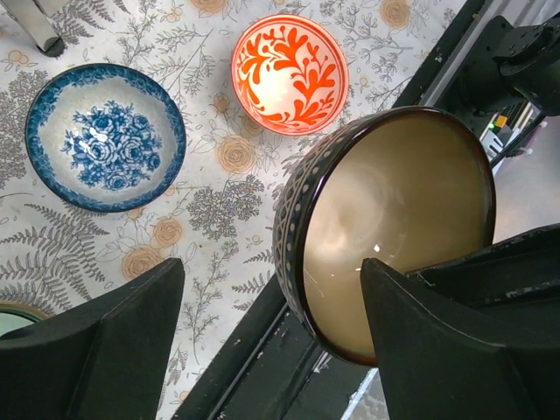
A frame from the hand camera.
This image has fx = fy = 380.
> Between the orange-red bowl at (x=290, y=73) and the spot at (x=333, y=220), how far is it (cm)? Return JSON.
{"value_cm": 25.2}
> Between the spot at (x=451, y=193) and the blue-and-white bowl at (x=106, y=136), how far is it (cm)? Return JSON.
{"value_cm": 29.5}
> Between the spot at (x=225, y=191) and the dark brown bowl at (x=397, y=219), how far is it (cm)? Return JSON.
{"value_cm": 22.8}
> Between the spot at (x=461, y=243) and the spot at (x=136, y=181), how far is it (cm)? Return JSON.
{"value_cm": 27.3}
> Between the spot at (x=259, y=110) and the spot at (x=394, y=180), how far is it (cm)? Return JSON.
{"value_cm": 22.6}
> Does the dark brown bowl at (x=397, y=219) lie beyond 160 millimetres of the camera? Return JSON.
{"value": true}
